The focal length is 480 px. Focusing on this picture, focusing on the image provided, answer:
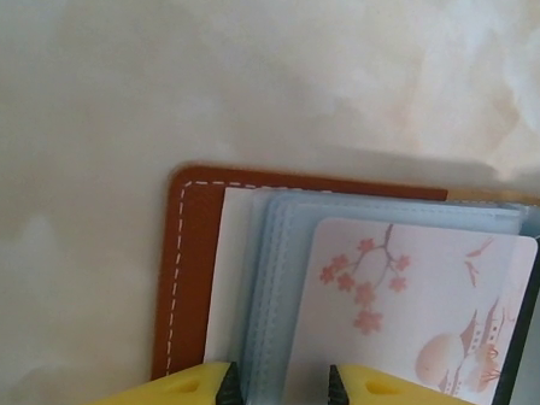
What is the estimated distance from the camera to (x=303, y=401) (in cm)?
9.4

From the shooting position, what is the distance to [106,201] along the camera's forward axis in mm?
80

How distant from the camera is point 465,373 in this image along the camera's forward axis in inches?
4.09

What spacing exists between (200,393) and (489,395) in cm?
7.2

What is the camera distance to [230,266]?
0.09 m

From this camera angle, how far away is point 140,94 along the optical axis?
0.08 m

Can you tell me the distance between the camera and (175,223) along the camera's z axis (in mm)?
84

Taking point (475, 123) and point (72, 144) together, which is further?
point (475, 123)

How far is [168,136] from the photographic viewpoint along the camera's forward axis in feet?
0.27

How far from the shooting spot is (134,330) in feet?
0.29

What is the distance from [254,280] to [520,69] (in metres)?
0.08

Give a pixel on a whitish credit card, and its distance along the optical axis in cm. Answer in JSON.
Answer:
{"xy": [409, 294], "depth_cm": 9.4}

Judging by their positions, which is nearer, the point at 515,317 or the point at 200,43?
the point at 200,43

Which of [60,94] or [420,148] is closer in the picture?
[60,94]

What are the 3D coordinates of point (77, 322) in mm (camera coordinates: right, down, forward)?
(-34, 21, 84)

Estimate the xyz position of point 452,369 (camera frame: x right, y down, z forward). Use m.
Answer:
(0.040, 0.037, 0.102)

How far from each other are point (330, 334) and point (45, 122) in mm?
62

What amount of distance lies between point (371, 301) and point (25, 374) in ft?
0.21
